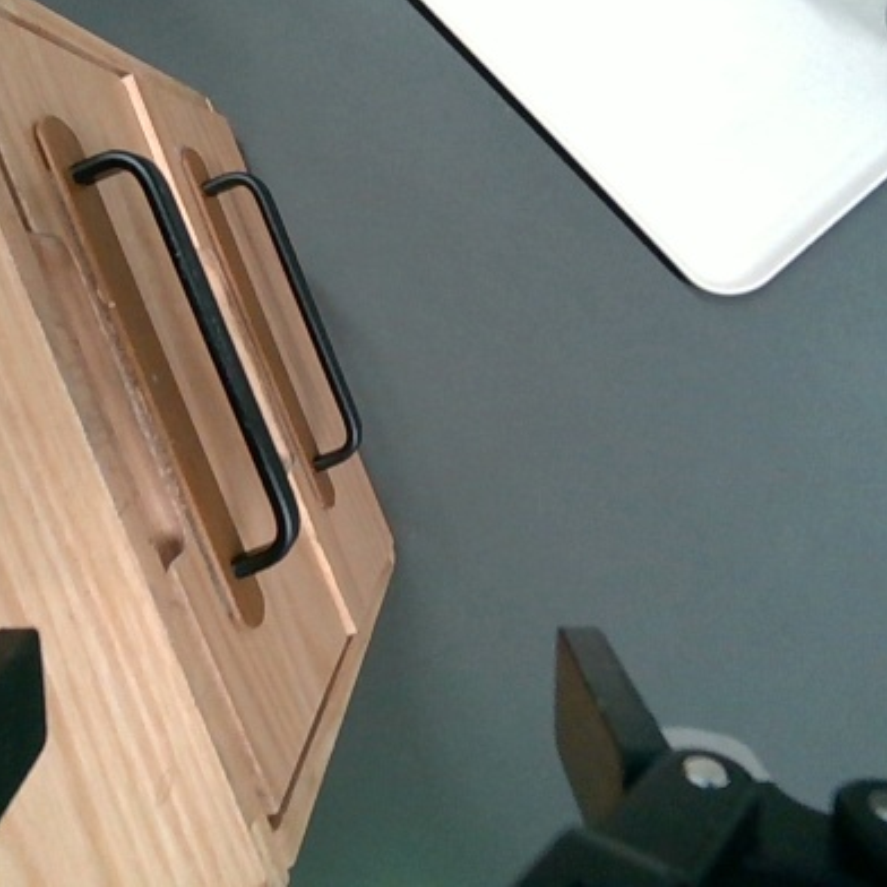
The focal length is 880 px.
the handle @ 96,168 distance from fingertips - 22.0 cm
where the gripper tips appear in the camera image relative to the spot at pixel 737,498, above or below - below
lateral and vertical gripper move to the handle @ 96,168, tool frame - 8.3 cm to the left; 9.6 cm up
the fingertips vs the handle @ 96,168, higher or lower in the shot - lower
